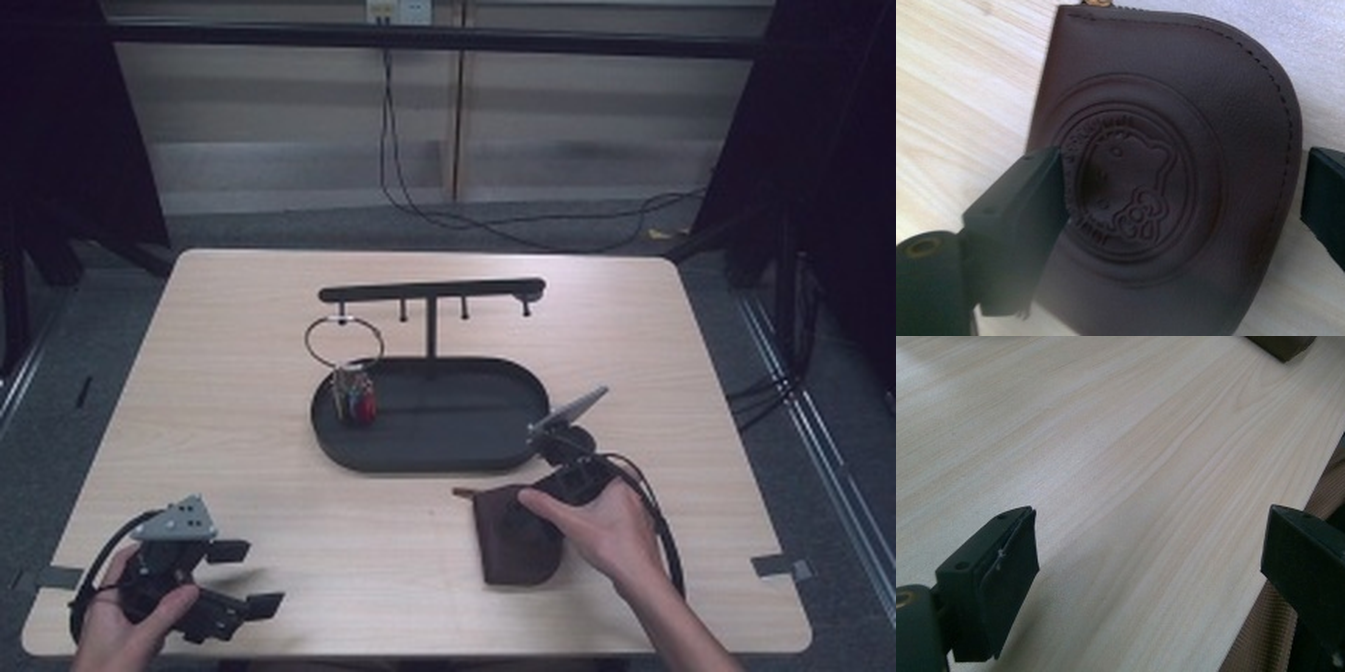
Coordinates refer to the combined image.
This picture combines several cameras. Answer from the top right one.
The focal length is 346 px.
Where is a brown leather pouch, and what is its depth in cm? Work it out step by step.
Pixel: (1166, 178)
Edges: (1062, 167), (1293, 190)
Apparent size = √((1293 - 1062)² + (190 - 167)²) = 232 px
Actual size ≈ 6.8 cm
Distance = focal length × actual size / apparent size = 346 × 6.8 / 232 = 10.1 cm
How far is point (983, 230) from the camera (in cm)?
6.4
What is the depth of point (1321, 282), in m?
0.12
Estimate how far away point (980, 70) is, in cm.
14.7
